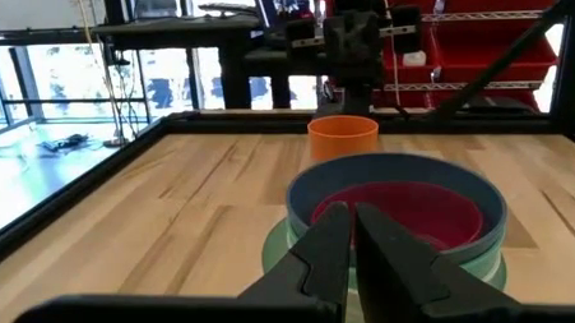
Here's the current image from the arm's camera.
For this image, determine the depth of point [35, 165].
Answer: That's 297.0 centimeters.
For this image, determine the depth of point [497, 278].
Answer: That's 25.1 centimeters.
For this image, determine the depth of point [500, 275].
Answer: That's 25.5 centimeters.
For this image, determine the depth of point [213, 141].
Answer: That's 75.9 centimeters.
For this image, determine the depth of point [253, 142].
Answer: That's 74.1 centimeters.
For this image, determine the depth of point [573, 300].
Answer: That's 33.1 centimeters.
